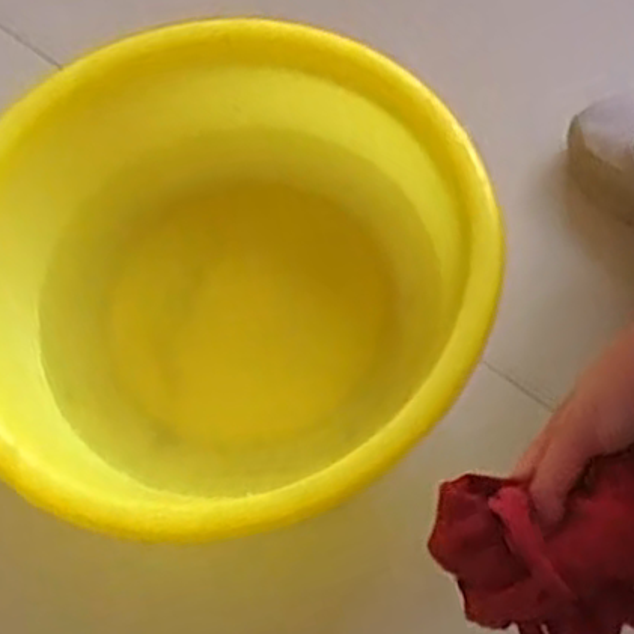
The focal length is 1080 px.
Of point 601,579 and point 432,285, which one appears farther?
point 432,285

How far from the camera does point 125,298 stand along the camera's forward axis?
28.79 inches

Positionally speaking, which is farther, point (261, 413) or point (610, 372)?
point (261, 413)

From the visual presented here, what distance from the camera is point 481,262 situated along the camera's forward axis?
0.616 metres

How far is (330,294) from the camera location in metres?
0.736

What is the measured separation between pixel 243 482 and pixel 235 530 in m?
0.108

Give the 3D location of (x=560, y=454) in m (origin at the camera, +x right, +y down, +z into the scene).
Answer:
(0.111, 0.062, 0.478)

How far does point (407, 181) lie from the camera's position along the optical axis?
71.9 cm

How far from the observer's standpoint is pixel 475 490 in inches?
20.60

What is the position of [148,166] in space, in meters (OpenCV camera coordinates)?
(-0.109, -0.100, 0.744)

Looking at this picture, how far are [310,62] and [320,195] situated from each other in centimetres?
9.0

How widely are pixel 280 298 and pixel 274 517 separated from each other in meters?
0.201

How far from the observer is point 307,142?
738mm

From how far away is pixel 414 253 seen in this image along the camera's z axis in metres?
0.723

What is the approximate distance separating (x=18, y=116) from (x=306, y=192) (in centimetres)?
18.4

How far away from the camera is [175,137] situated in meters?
0.740

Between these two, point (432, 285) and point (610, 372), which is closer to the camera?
point (610, 372)

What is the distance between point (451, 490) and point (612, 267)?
0.294m

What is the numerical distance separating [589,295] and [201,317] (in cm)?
27.0

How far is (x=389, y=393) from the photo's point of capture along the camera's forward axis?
712 millimetres

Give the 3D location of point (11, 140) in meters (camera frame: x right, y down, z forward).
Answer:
(-0.184, -0.108, 0.701)
